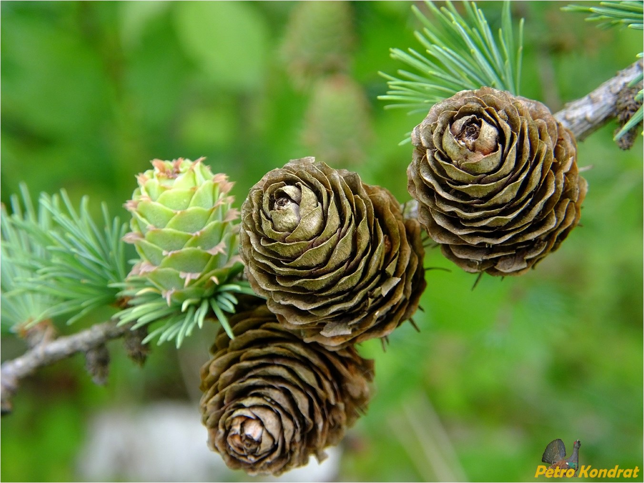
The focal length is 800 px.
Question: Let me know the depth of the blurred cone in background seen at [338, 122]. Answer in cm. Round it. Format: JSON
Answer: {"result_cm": 21}

